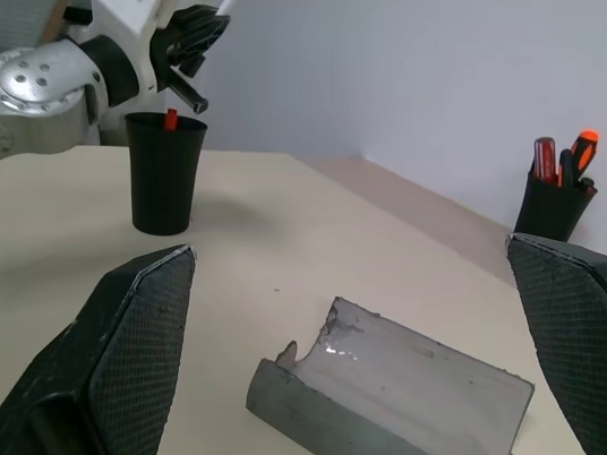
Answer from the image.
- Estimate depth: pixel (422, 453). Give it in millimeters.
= 229
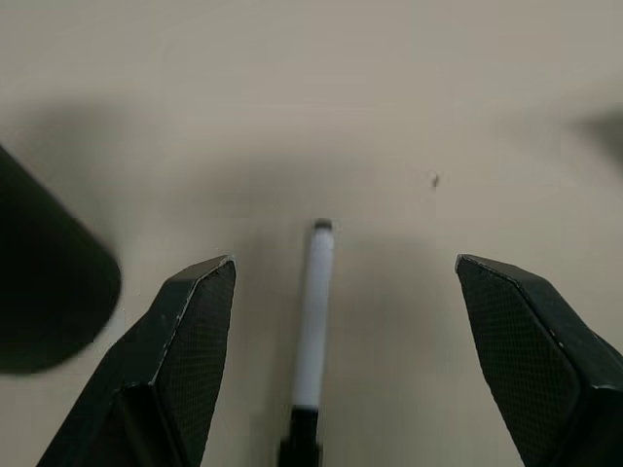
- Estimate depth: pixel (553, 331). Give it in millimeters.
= 64
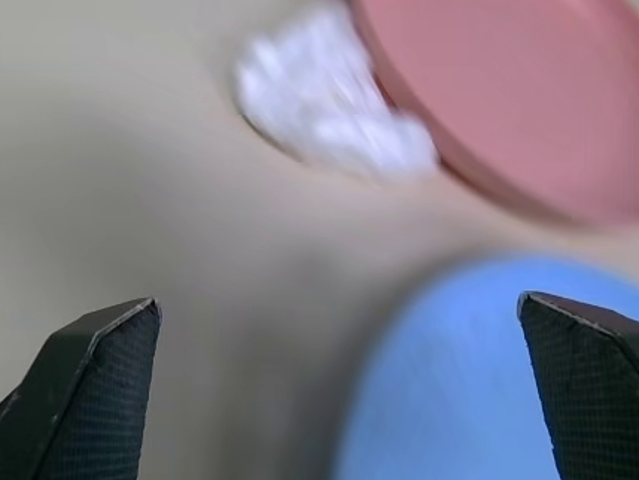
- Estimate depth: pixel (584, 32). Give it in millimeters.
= 348
